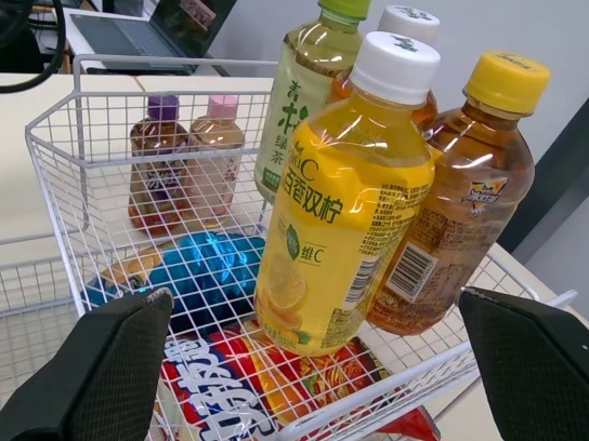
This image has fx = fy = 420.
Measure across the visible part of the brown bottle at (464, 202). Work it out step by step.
Actual size ≈ 16.3 cm
Opposite edges: (417, 333), (518, 56)
Apparent size = √((518 - 417)² + (333 - 56)²) = 295 px
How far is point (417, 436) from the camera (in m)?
0.271
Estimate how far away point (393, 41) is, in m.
0.155
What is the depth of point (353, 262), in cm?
18.0
